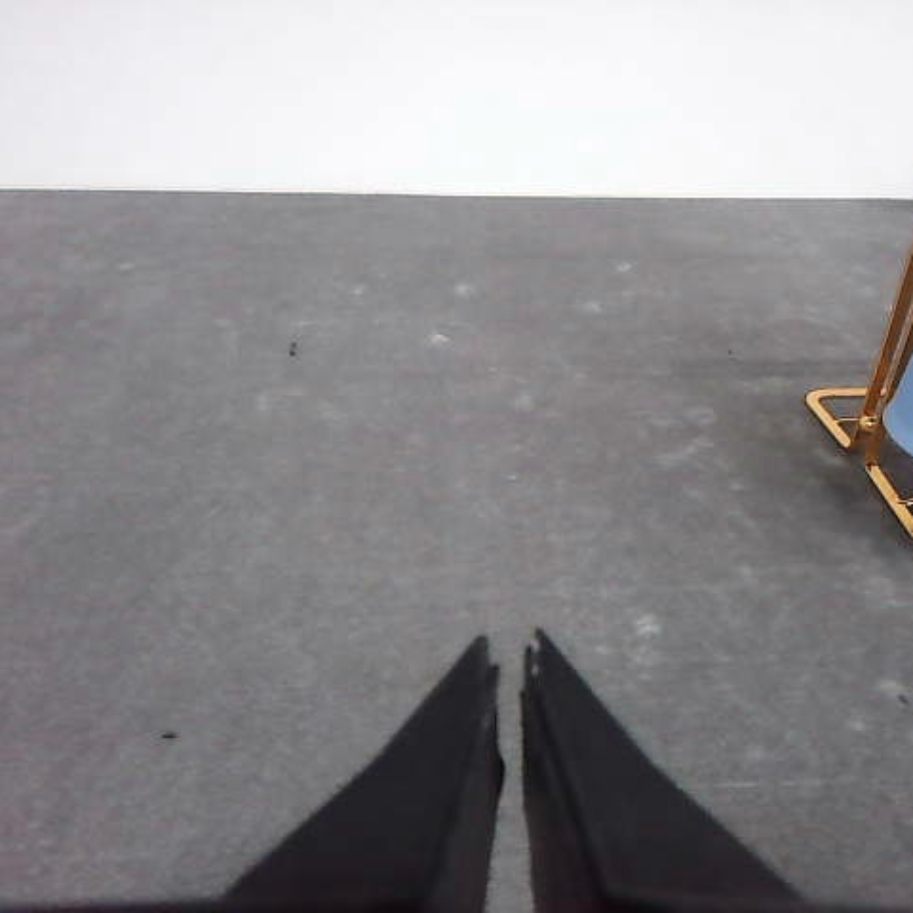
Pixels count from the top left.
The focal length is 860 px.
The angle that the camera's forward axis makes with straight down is 57°.
